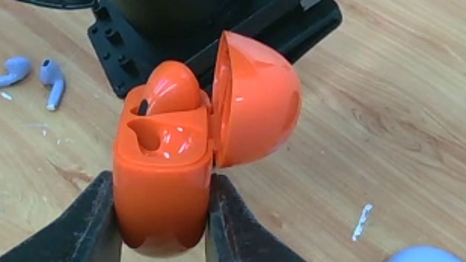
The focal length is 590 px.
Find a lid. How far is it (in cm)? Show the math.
Pixel: (257, 92)
Edge pixels: (212, 98), (301, 103)
Size in pixels = sqrt((301 - 212)^2 + (103 - 98)^2) = 89 px
Actual size ≈ 1.8 cm
Depth = focal length * actual size / size in pixels = 590 * 1.8 / 89 = 11.9 cm
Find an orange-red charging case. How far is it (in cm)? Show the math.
Pixel: (175, 131)
Edge pixels: (117, 220), (268, 47)
Size in pixels = sqrt((268 - 117)^2 + (220 - 47)^2) = 230 px
Actual size ≈ 4.8 cm
Depth = focal length * actual size / size in pixels = 590 * 4.8 / 230 = 12.3 cm
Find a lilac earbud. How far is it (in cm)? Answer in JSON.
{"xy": [52, 77], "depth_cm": 35.8}
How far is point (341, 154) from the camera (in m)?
0.35
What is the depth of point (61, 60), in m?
0.38
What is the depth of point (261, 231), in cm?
10.7
